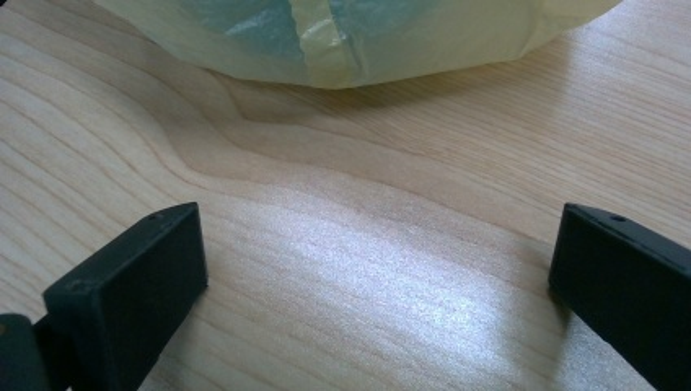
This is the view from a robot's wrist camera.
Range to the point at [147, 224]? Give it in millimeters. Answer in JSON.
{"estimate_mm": 75}

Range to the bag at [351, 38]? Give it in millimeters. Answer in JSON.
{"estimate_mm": 104}

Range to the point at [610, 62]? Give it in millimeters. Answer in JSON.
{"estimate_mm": 137}

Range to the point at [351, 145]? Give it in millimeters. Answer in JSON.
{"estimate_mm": 120}

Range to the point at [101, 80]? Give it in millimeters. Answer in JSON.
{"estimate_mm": 133}

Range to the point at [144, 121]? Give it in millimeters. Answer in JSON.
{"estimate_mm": 125}

